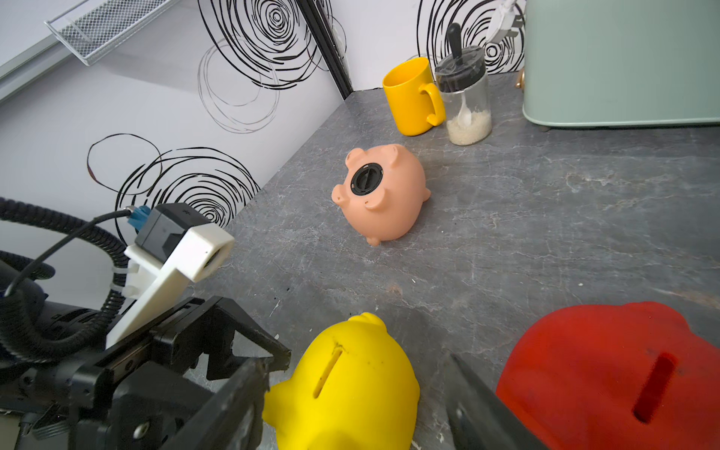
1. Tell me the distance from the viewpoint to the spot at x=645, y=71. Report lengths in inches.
9.2 inches.
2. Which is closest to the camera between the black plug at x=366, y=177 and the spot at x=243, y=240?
The black plug at x=366, y=177.
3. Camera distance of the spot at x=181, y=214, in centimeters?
15.9 centimeters.
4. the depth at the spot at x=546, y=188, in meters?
0.291 meters.
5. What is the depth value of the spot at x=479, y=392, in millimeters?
72 millimeters.
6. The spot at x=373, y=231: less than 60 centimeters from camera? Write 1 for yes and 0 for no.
1
